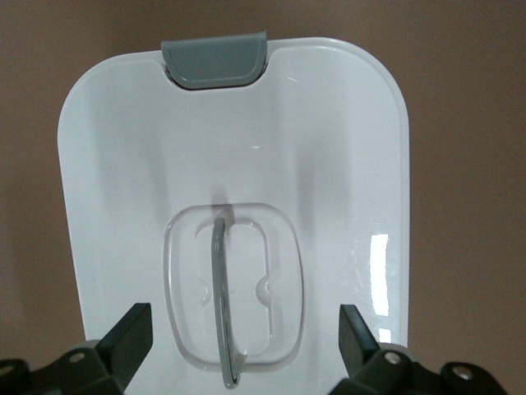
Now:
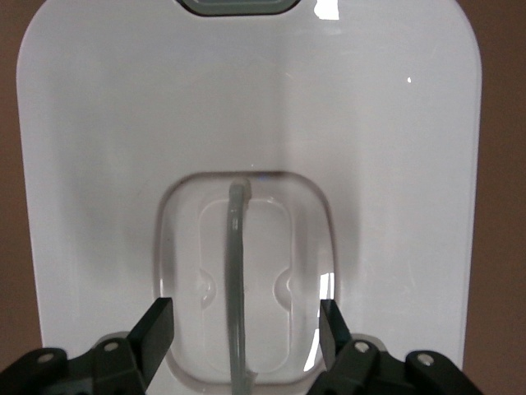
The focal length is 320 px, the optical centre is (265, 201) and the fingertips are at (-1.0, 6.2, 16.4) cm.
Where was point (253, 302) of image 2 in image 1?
[239, 302]
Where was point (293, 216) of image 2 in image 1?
[268, 236]
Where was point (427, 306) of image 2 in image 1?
[374, 302]
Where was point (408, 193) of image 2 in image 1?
[353, 217]
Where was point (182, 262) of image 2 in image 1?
[185, 272]
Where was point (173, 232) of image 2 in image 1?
[177, 250]
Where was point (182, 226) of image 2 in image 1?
[184, 246]
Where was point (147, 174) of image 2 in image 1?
[155, 208]
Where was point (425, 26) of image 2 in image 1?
[359, 92]
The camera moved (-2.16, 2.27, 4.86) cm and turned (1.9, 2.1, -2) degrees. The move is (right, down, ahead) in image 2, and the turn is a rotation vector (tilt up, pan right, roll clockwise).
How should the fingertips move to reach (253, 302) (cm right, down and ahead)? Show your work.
Same point in image 1: (239, 302)
Lens distortion: small
Corrected for the turn = (239, 302) rotated by (-1.9, -2.1, 2) degrees = (223, 313)
Parallax in x = 223 − 253 = -30 px
Pixels from centre = 223 − 265 = -42 px
Depth = (focal length × move right − pixels from centre × move ahead) / parallax = (320 × (-2.16) − (-42) × 4.86) / (-30) = (-691.2 − (-204.12)) / (-30) = -487.08 / (-30) = 16.2 cm
Right of the camera = (x − centre x) × depth / focal length = (253 − 265) × 16.2 / 320 = -0.6 cm
Down from the camera = (y − centre y) × depth / focal length = (302 − 201) × 16.2 / 320 = 5.1 cm
Offset = (right, down, depth) − fingertips = (-0.6, 5.1, 16.2) − (-1.0, 6.2, 16.4) = (0.4, -1.1, -0.2) cm
Between the fingers? maybe
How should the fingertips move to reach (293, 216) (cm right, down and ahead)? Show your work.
Same point in image 1: (268, 236)
Lens distortion: small
Corrected for the turn = (268, 236) rotated by (-1.9, -2.1, 2) degrees = (255, 247)
Parallax in x = 255 − 293 = -38 px
Pixels from centre = 255 − 265 = -10 px
Depth = (focal length × move right − pixels from centre × move ahead) / parallax = (320 × (-2.16) − (-10) × 4.86) / (-38) = (-691.2 − (-48.6)) / (-38) = -642.6 / (-38) = 16.9 cm
Right of the camera = (x − centre x) × depth / focal length = (293 − 265) × 16.9 / 320 = 1.5 cm
Down from the camera = (y − centre y) × depth / focal length = (216 − 201) × 16.9 / 320 = 0.8 cm
Offset = (right, down, depth) − fingertips = (1.5, 0.8, 16.9) − (-1.0, 6.2, 16.4) = (2.5, -5.4, 0.5) cm
Between the fingers? no
